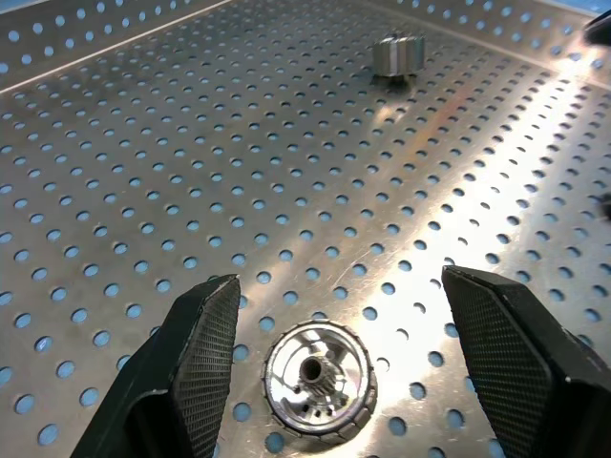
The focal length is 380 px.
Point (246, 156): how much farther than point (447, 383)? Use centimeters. It's 7.2 centimetres deeper.
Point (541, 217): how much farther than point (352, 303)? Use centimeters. It's 3.7 centimetres deeper.
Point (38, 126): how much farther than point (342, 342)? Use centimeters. It's 7.8 centimetres deeper.
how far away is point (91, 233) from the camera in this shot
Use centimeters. Looks like 17.6 centimetres.
